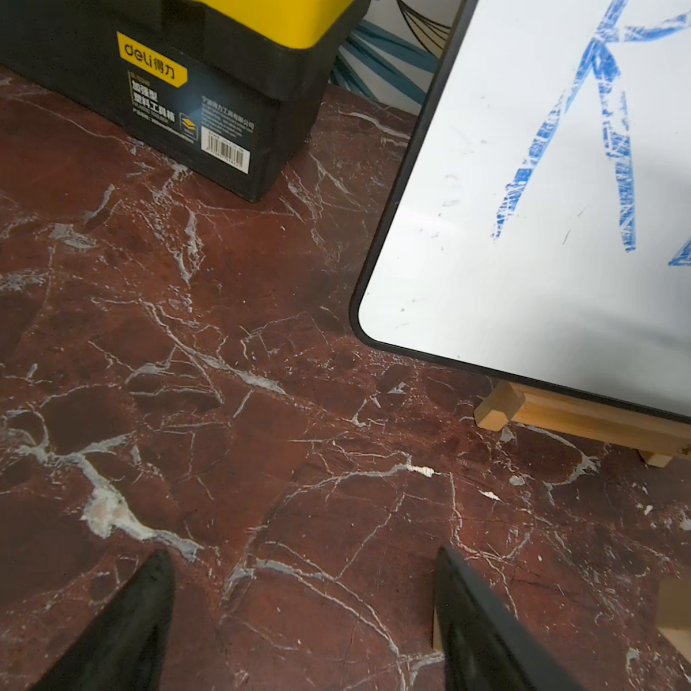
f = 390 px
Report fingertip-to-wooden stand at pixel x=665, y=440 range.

30.0 centimetres

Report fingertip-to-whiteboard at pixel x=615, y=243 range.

22.8 centimetres

